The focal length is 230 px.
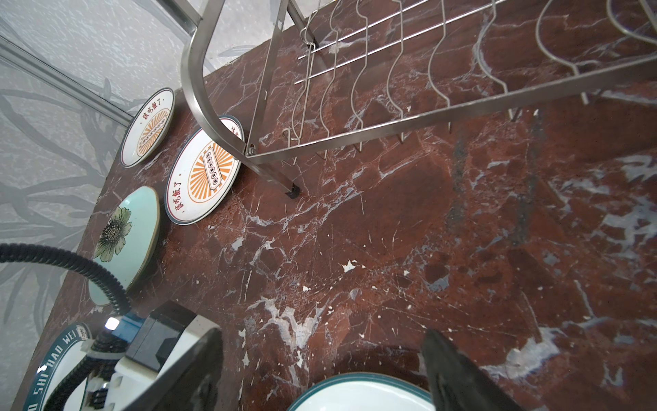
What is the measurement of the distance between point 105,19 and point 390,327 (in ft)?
2.382

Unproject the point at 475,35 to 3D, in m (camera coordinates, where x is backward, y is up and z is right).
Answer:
(-0.236, 0.164, 0.159)

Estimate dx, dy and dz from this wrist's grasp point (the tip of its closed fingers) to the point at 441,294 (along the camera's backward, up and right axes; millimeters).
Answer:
(-83, -13, 93)

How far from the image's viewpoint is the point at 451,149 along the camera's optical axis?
21.1 cm

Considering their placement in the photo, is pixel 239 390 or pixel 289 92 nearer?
pixel 239 390

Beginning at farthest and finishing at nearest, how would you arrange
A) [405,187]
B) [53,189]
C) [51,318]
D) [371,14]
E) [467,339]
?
1. [53,189]
2. [51,318]
3. [371,14]
4. [405,187]
5. [467,339]

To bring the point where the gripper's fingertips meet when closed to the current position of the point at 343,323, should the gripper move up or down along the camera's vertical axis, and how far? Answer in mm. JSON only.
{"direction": "down", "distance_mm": 46}

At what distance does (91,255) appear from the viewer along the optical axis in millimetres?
505

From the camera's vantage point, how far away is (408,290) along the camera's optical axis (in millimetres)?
190

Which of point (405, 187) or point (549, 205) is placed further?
point (405, 187)

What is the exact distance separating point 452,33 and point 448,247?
21.8 centimetres

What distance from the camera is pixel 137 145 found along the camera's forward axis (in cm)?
56.6

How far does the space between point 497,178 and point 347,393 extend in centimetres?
19.5

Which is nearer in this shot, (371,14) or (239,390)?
(239,390)

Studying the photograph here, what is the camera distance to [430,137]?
8.82 inches

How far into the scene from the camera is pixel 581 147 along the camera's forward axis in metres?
0.167

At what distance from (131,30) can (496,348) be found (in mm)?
755

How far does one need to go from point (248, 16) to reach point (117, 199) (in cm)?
47.5

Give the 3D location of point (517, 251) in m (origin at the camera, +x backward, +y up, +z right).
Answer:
(-0.165, -0.030, 0.141)

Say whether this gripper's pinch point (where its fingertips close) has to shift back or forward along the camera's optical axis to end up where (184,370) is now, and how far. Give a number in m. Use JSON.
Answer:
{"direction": "back", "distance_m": 0.024}

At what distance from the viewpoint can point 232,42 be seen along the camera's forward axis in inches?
19.49

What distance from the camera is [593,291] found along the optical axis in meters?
0.142

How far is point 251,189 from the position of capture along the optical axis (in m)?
0.323

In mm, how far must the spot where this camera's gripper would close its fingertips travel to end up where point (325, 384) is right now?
113

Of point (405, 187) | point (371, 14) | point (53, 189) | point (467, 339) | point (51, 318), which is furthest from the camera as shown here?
point (53, 189)

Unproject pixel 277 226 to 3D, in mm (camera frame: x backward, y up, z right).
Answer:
(-279, -22, -52)

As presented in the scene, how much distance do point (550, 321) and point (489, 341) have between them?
1.46 inches
